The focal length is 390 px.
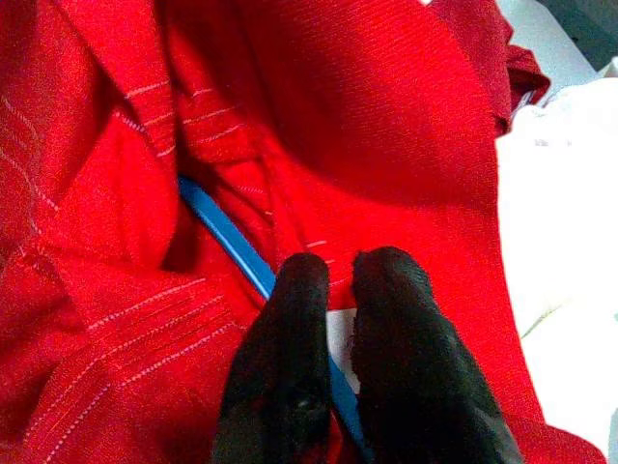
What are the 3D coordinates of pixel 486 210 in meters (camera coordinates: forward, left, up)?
(0.119, -0.054, 0.005)

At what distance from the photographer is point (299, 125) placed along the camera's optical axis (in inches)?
4.60

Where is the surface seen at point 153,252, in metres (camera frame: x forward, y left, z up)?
(0.101, 0.040, -0.007)

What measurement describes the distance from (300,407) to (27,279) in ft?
0.257

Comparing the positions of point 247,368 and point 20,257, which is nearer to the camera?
point 247,368

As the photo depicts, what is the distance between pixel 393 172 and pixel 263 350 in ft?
0.232

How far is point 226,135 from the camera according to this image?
12.4 centimetres

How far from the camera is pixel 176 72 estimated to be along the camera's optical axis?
110 mm

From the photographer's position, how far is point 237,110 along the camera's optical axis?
123 millimetres

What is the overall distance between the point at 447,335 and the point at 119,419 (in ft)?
0.241

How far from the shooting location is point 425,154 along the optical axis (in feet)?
0.354

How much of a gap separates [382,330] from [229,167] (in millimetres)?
78

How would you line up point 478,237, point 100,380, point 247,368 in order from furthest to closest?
point 478,237, point 100,380, point 247,368

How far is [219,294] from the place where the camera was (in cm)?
10.6

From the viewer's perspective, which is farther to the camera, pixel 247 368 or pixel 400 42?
pixel 400 42

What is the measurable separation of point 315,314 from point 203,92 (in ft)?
0.253

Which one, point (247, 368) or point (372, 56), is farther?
point (372, 56)

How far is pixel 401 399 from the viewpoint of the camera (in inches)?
2.44

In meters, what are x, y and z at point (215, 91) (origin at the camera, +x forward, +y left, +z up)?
(0.118, 0.028, 0.041)

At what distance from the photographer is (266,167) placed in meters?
0.128

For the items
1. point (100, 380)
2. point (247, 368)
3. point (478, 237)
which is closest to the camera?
point (247, 368)

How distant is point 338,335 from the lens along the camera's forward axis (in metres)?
0.109

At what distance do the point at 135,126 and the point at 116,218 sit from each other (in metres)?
0.025
